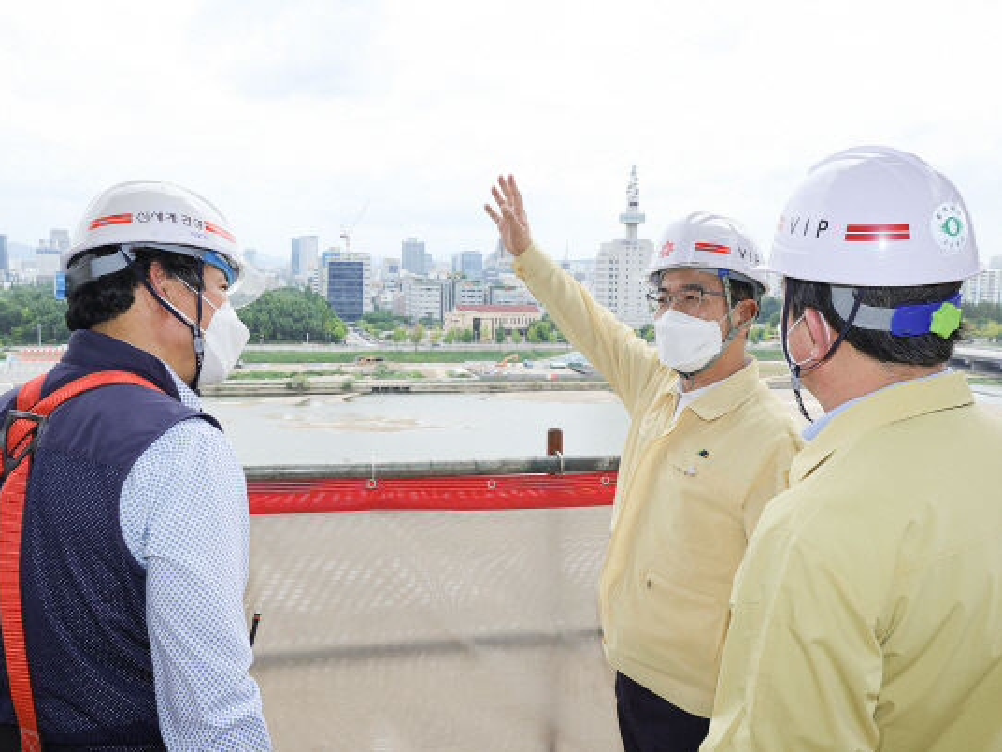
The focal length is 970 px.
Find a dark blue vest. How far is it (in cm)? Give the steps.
Pixel: (68, 556)
Edge pixels: (57, 743), (79, 332)
Apparent span = sqrt((79 - 57)**2 + (743 - 332)**2) = 412 px
Real span ~ 49.4 cm
Distance = focal length * real span / apparent span = 970 * 49.4 / 412 = 116.3 cm
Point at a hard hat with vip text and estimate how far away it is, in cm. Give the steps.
Pixel: (875, 223)
Edge pixels: (778, 223), (973, 227)
Apparent span = sqrt((973 - 778)**2 + (227 - 223)**2) = 195 px
Real span ~ 23.6 cm
Distance = focal length * real span / apparent span = 970 * 23.6 / 195 = 117.4 cm
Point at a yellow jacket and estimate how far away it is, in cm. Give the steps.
Pixel: (673, 496)
Edge pixels: (535, 245), (707, 717)
Apparent span = sqrt((707 - 535)**2 + (717 - 245)**2) = 502 px
Real span ~ 90.5 cm
Distance = focal length * real span / apparent span = 970 * 90.5 / 502 = 174.9 cm
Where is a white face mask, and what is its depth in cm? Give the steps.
Pixel: (219, 341)
Edge pixels: (221, 382), (225, 300)
Apparent span = sqrt((225 - 221)**2 + (382 - 300)**2) = 82 px
Real span ~ 12.7 cm
Distance = focal length * real span / apparent span = 970 * 12.7 / 82 = 150.2 cm
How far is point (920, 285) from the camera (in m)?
1.141
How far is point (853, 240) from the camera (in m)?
1.168
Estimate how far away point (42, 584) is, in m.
1.152
